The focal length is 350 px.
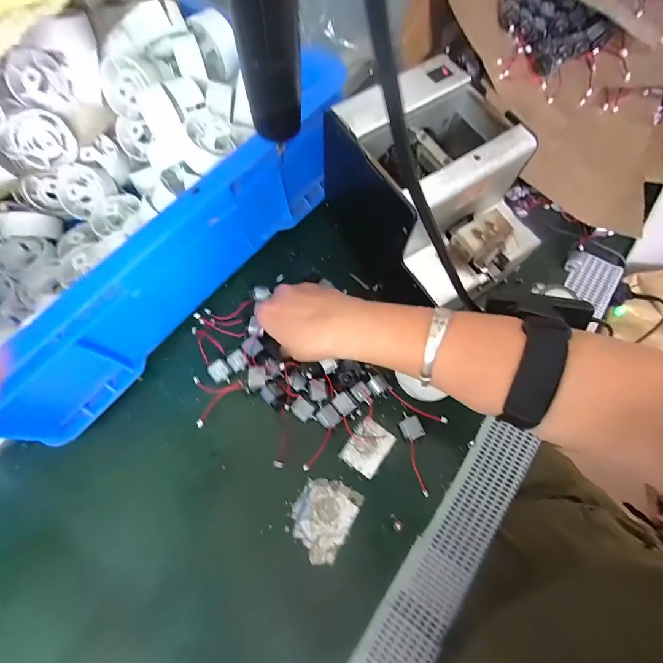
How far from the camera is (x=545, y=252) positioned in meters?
0.397

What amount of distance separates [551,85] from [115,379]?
1.875ft

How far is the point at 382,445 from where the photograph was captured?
33.2cm

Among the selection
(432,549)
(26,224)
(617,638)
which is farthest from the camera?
(26,224)

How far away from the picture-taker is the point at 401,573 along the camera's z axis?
0.299 m

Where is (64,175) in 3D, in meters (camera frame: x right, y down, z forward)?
(-0.281, -0.164, 0.365)

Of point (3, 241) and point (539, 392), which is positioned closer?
point (539, 392)

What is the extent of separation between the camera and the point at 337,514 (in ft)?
1.025

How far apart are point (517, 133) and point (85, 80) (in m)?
0.412

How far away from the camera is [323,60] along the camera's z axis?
0.302m

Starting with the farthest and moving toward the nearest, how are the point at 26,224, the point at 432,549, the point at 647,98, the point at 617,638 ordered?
the point at 647,98, the point at 26,224, the point at 432,549, the point at 617,638

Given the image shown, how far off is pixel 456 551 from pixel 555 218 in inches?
14.04

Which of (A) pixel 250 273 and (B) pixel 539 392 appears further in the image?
(A) pixel 250 273

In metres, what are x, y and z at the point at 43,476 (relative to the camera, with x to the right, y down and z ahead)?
(-0.262, 0.132, 0.315)

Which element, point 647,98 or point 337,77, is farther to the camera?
point 647,98

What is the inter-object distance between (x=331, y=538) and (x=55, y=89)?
52.6 cm

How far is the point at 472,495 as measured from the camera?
316mm

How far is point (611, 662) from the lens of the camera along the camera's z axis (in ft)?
0.518

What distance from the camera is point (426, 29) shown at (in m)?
0.403

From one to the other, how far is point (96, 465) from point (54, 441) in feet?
0.148

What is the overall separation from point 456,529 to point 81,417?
1.161 feet

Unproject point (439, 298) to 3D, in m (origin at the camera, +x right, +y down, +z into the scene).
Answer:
(0.093, -0.028, 0.297)

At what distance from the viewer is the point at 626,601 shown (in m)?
0.168
